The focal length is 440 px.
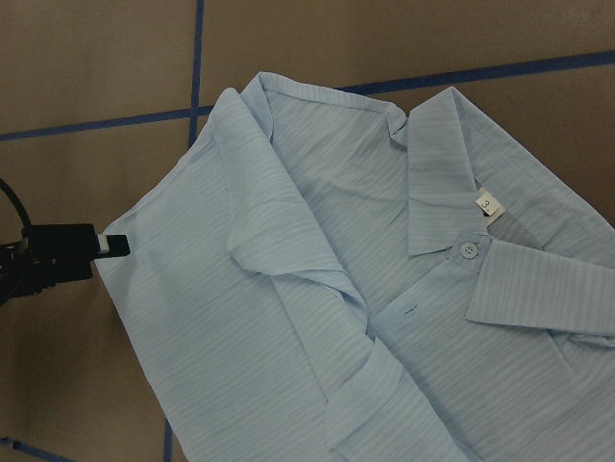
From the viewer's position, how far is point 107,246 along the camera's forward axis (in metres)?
0.43

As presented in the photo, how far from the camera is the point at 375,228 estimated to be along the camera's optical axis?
37.3 cm

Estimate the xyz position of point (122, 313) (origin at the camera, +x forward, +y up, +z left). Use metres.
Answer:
(0.468, -0.088, 0.196)

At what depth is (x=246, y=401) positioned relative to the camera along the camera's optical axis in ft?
1.32

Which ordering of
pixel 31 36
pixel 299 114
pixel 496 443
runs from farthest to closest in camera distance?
pixel 31 36 > pixel 299 114 > pixel 496 443

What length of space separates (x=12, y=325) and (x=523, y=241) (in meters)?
0.59

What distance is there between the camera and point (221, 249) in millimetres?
430

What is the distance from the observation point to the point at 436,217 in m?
0.35

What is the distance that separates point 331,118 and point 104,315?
0.33m

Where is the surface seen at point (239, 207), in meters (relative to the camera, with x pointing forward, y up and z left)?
(0.419, 0.021, 0.065)

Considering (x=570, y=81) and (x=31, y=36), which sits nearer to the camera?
(x=570, y=81)

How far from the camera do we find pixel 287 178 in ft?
1.31

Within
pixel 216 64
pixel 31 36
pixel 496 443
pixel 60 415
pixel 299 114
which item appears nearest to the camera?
pixel 496 443

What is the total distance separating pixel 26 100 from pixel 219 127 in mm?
335

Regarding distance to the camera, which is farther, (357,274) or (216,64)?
(216,64)

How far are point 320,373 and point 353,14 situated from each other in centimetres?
31.6

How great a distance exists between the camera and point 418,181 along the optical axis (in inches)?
14.19

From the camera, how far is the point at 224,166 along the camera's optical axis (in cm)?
43.5

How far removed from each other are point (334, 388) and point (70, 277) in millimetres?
250

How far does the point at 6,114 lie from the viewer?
1.994 ft

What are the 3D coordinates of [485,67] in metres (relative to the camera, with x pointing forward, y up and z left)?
(0.350, 0.127, -0.140)

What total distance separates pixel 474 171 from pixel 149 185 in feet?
1.09
